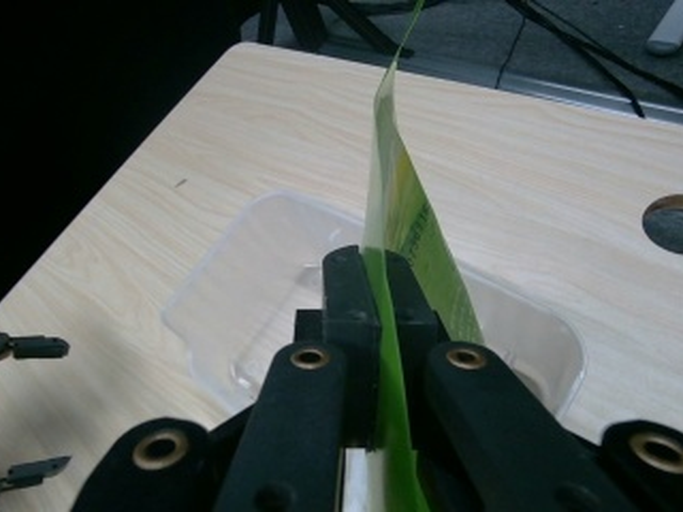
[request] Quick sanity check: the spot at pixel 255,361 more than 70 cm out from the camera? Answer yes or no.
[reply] no
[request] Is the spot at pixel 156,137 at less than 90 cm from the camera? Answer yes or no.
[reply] yes
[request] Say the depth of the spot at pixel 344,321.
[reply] It's roughly 8.0 cm from the lens.
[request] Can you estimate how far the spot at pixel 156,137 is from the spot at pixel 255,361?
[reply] roughly 35.4 cm
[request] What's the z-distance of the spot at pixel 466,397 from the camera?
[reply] Somewhere near 6.3 cm.
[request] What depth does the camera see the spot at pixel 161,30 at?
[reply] About 90.5 cm.
